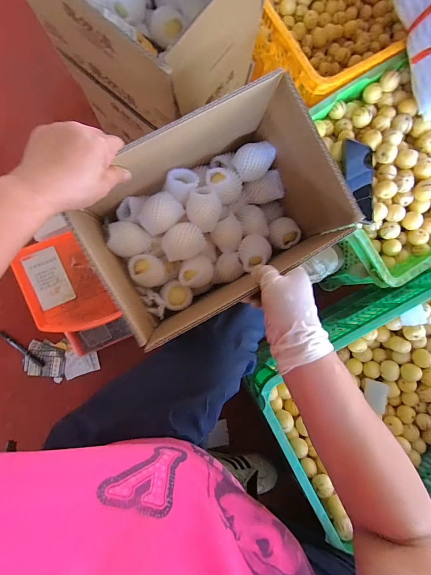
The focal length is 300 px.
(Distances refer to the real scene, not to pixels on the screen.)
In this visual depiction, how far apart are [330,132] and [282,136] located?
0.869ft

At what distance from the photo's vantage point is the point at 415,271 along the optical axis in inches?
22.99

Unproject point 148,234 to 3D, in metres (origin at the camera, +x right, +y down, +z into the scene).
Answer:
(-0.102, -0.080, 0.456)

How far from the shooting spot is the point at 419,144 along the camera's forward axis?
2.000 feet

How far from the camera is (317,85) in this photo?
0.574 m

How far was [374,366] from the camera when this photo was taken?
724 mm

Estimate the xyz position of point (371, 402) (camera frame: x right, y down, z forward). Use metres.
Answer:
(0.367, 0.270, 0.704)

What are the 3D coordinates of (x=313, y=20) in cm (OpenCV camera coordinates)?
(24.0, -65.4, 73.3)

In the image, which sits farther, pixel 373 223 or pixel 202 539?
pixel 373 223

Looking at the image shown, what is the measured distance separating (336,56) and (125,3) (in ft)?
1.775

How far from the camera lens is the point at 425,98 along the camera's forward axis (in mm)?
555

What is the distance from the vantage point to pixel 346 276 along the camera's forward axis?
69.7 cm

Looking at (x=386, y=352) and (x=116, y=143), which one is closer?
(x=116, y=143)

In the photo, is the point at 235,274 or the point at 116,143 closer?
the point at 116,143

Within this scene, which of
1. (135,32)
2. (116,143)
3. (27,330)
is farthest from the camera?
(27,330)

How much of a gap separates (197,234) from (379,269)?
14.74 inches

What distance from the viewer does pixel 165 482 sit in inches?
10.16

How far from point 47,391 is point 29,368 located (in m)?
0.071

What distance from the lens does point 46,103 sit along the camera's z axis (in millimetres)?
823

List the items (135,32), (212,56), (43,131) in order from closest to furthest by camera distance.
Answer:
1. (43,131)
2. (212,56)
3. (135,32)

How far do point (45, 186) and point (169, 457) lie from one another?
0.276 meters

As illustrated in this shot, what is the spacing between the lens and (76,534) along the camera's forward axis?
19.1 cm

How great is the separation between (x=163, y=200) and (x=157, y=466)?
12.96 inches
